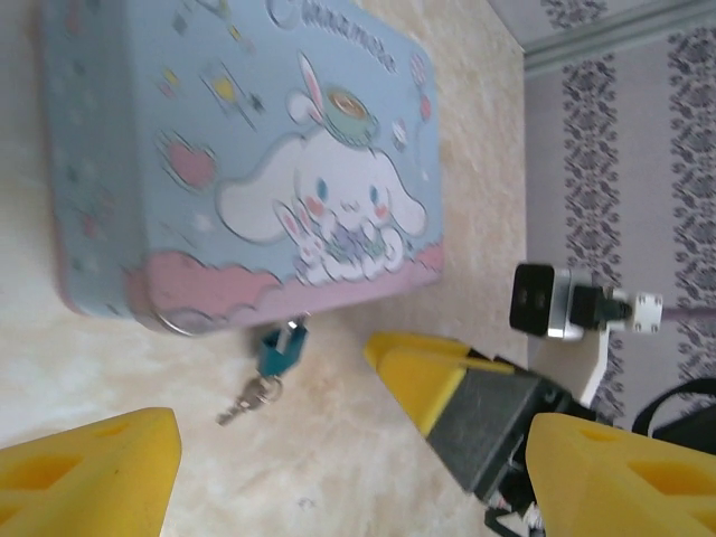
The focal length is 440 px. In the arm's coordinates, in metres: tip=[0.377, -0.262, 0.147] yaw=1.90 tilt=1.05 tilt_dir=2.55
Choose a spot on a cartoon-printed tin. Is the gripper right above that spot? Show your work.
Cartoon-printed tin: pixel (244, 145)
Where the gripper would land: (83, 376)
Error right in the image ≈ 0.012 m
Error up in the image ≈ 0.078 m
Image right, in the arm's axes = (cos(yaw), sin(yaw)) = (cos(1.90), sin(1.90)) = (-0.323, 0.946)
Image up, in the arm's axes = (-sin(yaw), cos(yaw)) = (-0.946, -0.323)
Move = error right × image right + error up × image up = 0.012 × (-0.323, 0.946) + 0.078 × (-0.946, -0.323) = (-0.078, -0.014) m
New position = tip + move = (0.377, -0.262) + (-0.078, -0.014) = (0.299, -0.276) m
Length of the move = √((-0.078)² + (-0.014)²) = 0.079 m
Lined up (within 0.02 m)? 0.079 ≥ 0.02, so no
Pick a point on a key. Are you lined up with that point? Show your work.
Key: pixel (262, 391)
Where the gripper would land: (83, 376)
Error right in the image ≈ 0.091 m
Error up in the image ≈ -0.017 m
Image right, in the arm's axes = (cos(yaw), sin(yaw)) = (cos(1.90), sin(1.90)) = (-0.323, 0.946)
Image up, in the arm's axes = (-sin(yaw), cos(yaw)) = (-0.946, -0.323)
Move = error right × image right + error up × image up = 0.091 × (-0.323, 0.946) + (-0.017) × (-0.946, -0.323) = (-0.013, 0.092) m
New position = tip + move = (0.377, -0.262) + (-0.013, 0.092) = (0.364, -0.170) m
Length of the move = √((-0.013)² + 0.092²) = 0.093 m
Lined up (within 0.02 m)? 0.093 ≥ 0.02, so no
